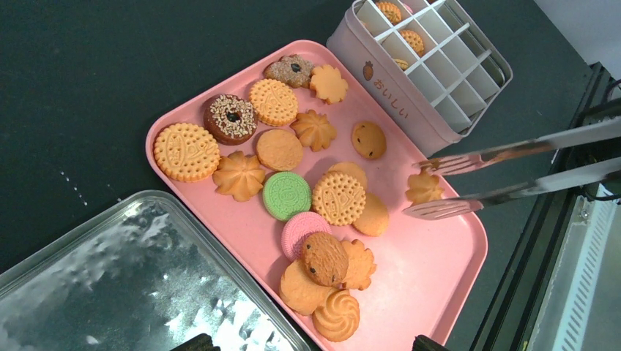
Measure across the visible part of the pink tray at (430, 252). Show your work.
True span: about 30.6 cm
Edges: (218, 85), (449, 332)
Apparent span = sqrt((449 - 218)^2 + (332 - 85)^2) = 338 px
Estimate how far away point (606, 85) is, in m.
0.652
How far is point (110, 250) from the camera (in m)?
0.212
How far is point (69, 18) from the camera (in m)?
0.254
